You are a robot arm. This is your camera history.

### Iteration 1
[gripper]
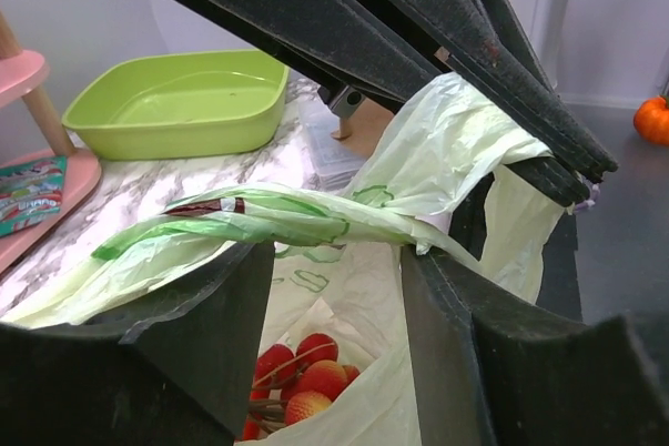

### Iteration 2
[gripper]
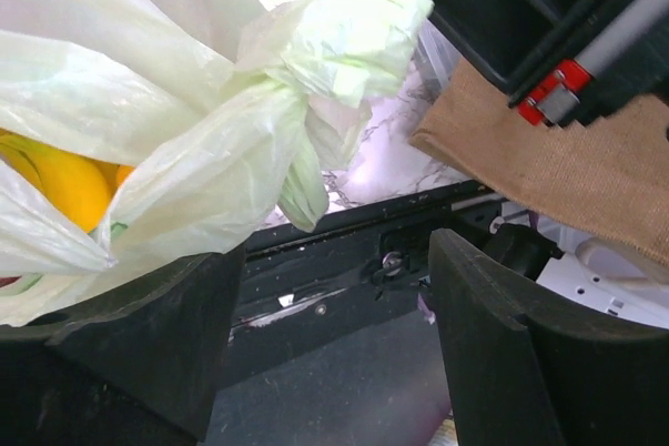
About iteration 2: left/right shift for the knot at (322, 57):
0.3 cm left.
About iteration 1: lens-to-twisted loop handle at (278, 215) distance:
12.1 cm.
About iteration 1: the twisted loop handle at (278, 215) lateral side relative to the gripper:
Left.
